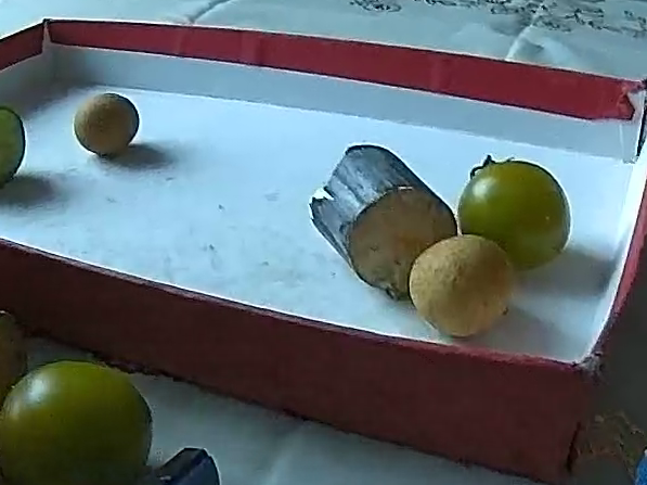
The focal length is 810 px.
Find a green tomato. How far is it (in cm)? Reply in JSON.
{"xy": [510, 204], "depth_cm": 24.5}
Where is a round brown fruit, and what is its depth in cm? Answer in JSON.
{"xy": [463, 282], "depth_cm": 21.7}
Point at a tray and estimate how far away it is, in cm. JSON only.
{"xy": [179, 257], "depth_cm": 26.1}
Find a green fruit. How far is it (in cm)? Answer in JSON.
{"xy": [77, 424], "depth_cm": 15.8}
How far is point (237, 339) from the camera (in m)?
0.188
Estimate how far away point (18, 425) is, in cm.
15.6
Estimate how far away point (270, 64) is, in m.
0.364
